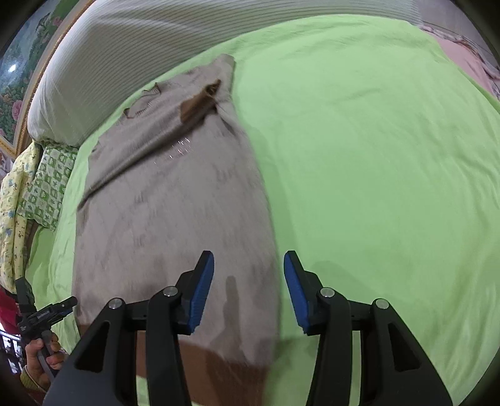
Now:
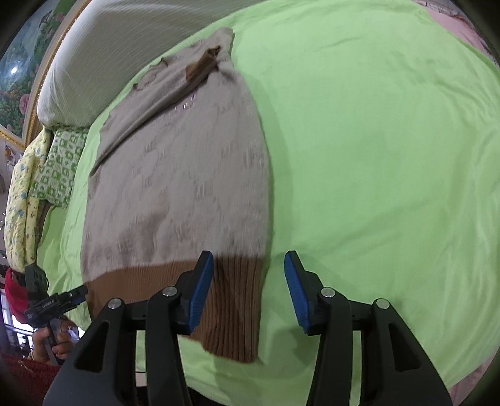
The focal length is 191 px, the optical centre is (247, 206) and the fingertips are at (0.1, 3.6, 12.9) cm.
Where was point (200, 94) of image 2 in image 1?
[196, 140]
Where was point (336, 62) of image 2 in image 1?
[354, 124]
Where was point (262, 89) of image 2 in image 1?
[270, 155]
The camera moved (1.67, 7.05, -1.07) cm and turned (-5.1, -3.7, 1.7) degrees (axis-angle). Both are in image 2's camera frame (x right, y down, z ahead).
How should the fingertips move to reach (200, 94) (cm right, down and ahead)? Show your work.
In image 1: (196, 140)
Lens distortion: too large to triangulate
Depth ≈ 26.3 cm
Right of the camera ≈ -7.5 cm
Down from the camera ≈ -17.9 cm
From the fingertips = (right, down, depth) - fingertips = (-7.5, -17.9, 26.3) - (0.1, 3.6, 12.9) = (-7.6, -21.5, 13.4) cm
Would closing now pinch that exact spot? no
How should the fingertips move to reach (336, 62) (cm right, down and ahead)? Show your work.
In image 1: (354, 124)
Lens distortion: too large to triangulate
Depth ≈ 16.9 cm
Right of the camera ≈ 11.3 cm
Down from the camera ≈ -18.1 cm
From the fingertips = (right, down, depth) - fingertips = (11.3, -18.1, 16.9) - (0.1, 3.6, 12.9) = (11.2, -21.7, 4.0) cm
Would closing now pinch that exact spot? no
